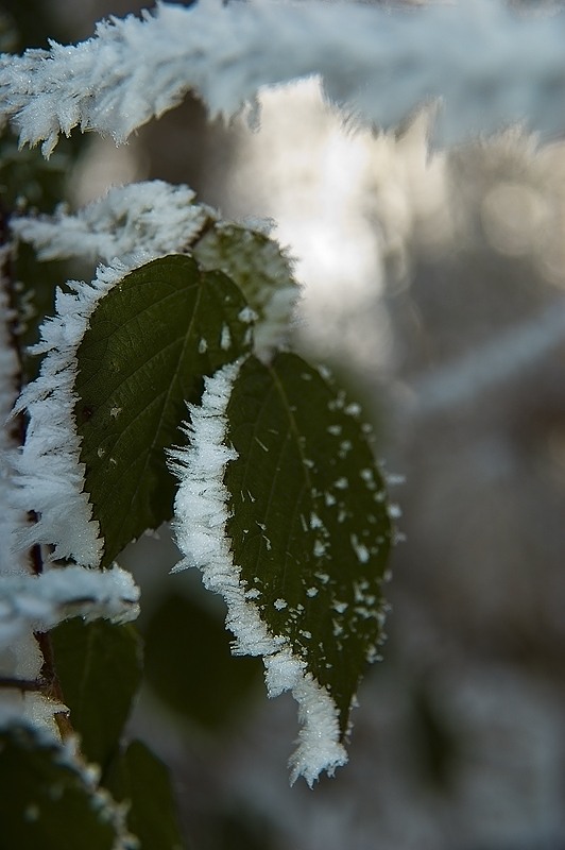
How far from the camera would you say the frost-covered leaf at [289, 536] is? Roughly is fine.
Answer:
Somewhere near 14 cm.
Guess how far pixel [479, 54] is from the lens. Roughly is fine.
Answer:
Close to 13 cm.
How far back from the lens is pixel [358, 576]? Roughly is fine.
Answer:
16 cm.
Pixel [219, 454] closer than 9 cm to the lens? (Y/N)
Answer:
N
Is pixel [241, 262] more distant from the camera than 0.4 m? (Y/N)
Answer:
N
